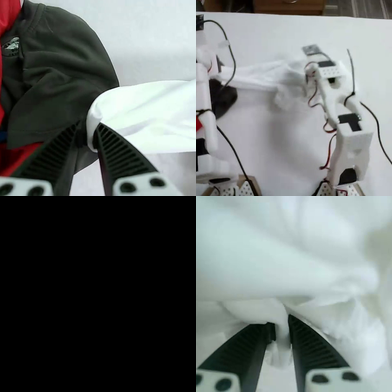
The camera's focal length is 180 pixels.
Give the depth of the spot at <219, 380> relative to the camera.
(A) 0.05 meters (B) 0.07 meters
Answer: (B)
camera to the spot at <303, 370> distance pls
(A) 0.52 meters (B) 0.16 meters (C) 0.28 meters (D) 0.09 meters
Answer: (D)
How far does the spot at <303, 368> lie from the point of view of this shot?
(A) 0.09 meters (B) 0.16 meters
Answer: (A)
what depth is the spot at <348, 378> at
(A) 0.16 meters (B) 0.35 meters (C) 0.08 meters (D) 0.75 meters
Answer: (C)
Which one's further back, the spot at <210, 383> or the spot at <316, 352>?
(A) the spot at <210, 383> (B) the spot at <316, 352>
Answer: (B)
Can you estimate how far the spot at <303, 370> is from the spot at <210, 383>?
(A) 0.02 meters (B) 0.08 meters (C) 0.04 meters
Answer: (C)
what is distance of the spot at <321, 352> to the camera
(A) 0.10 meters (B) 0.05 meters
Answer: (A)
